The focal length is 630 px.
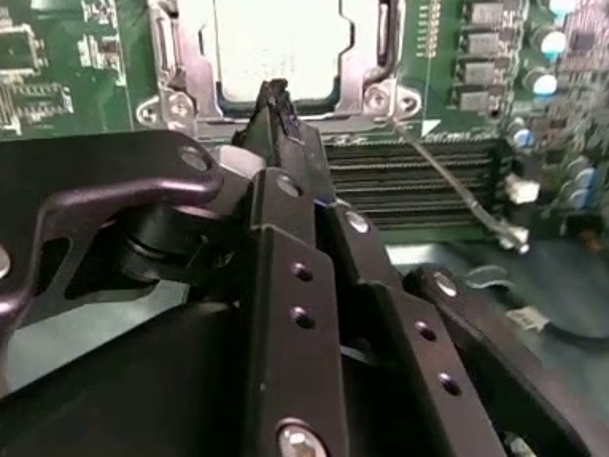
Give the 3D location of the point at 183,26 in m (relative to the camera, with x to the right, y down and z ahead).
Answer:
(-0.040, -0.067, 0.202)

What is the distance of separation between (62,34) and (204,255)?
133 mm

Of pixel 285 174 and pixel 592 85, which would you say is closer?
pixel 285 174

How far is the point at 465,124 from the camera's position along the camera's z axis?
0.784 feet

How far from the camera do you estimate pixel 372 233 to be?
129 millimetres

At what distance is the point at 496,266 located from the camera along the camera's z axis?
261mm

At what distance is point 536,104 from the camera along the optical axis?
23.7 centimetres

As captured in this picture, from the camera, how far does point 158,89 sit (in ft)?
0.725

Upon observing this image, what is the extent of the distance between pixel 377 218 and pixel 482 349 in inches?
5.76

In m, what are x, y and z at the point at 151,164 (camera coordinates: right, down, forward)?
(-0.026, -0.011, 0.105)

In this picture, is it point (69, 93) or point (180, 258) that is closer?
point (180, 258)

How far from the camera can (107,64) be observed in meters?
0.214

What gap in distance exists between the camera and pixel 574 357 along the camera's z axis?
22.5 centimetres

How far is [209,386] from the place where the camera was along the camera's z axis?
0.255 feet

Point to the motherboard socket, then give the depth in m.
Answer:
[388,13], 0.210 m

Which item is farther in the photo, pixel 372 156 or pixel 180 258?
pixel 372 156

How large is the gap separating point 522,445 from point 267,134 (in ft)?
0.275

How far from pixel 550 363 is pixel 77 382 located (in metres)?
0.191

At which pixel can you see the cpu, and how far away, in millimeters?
[272,42], 206 millimeters
